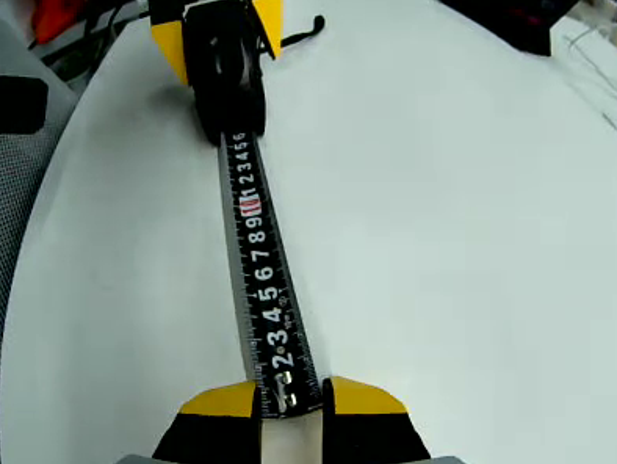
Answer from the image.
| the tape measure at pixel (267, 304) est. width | 2.6 cm |
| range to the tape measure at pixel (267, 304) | 13.7 cm |
